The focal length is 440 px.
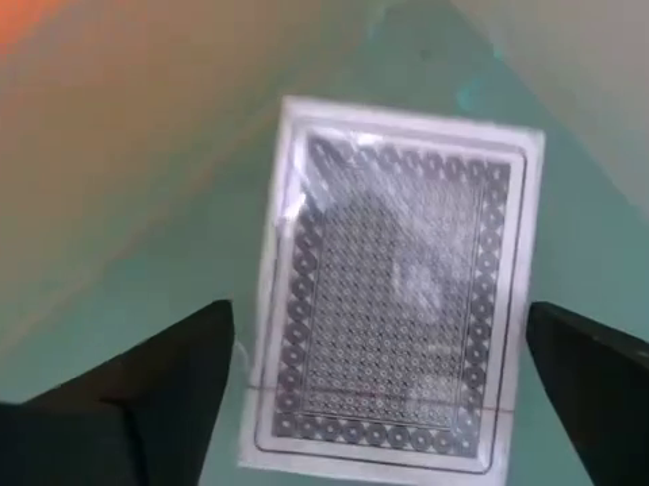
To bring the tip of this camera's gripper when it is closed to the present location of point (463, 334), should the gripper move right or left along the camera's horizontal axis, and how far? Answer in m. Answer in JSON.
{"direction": "right", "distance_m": 0.019}

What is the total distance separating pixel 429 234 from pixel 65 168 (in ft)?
0.335

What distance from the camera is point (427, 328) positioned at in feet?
0.350

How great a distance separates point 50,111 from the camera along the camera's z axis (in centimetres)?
12.6

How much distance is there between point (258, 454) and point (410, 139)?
8.5cm

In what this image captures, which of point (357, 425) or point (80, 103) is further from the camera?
point (80, 103)

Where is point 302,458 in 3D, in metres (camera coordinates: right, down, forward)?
(-0.005, 0.051, 0.104)

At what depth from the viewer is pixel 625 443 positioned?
7.3 cm

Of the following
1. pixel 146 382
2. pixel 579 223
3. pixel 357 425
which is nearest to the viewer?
pixel 146 382

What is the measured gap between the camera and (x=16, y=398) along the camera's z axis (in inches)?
4.87

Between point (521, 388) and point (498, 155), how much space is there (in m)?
0.067

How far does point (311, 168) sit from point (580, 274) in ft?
0.277

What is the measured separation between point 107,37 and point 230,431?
116mm

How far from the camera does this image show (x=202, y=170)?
0.124 metres

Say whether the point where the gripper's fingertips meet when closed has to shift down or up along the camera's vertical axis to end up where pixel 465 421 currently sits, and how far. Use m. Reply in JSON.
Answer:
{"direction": "down", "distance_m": 0.025}

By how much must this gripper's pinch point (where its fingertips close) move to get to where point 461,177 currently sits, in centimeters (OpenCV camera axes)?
(1.9, -3.6, 0.0)

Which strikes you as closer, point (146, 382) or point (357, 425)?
point (146, 382)

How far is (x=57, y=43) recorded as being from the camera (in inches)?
5.00

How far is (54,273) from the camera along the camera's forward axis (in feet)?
0.410

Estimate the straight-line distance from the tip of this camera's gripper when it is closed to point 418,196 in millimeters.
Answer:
32

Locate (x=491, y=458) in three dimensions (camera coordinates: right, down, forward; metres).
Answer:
(0.041, 0.053, 0.104)

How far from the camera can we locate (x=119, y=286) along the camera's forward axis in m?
0.124

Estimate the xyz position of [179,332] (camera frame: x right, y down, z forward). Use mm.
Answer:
(-28, 17, 86)

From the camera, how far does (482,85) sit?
0.124 meters

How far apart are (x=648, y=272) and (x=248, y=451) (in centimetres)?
12.3

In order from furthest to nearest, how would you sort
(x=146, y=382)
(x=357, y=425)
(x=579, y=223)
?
(x=579, y=223), (x=357, y=425), (x=146, y=382)

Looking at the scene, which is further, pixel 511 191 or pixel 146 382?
pixel 511 191
